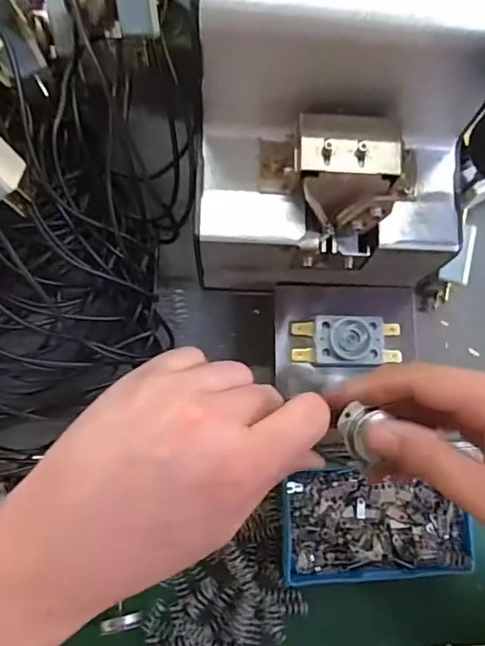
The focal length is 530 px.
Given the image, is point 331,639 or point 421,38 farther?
point 331,639

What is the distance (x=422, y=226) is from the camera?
253 millimetres

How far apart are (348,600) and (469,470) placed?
0.159 m

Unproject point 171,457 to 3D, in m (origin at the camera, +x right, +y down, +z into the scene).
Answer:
(-0.026, 0.049, 0.189)

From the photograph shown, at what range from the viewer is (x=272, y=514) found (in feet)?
1.015

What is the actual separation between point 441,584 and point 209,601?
0.145m

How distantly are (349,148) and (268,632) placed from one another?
0.273 m

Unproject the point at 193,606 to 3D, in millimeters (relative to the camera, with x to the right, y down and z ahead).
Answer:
(-30, 172, 309)

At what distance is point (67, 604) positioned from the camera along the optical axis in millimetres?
199

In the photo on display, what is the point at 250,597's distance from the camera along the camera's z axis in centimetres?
30.5

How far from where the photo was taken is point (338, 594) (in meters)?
0.315

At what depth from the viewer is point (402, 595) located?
1.039 ft

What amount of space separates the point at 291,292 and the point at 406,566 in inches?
7.11

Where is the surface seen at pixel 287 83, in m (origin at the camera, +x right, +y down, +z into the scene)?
(0.020, -0.106, 0.245)

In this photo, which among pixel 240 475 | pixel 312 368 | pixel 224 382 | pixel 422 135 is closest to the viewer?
pixel 240 475

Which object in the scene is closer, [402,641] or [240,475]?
[240,475]

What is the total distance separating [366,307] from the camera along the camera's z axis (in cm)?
30.4

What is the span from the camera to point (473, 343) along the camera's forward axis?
12.73 inches

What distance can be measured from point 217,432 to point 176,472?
21 mm

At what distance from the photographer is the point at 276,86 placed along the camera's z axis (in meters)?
0.246

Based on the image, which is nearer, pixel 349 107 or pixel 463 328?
pixel 349 107

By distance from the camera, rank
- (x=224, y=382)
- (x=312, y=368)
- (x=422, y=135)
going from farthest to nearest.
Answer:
(x=312, y=368) → (x=422, y=135) → (x=224, y=382)

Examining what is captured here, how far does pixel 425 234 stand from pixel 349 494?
16.7cm
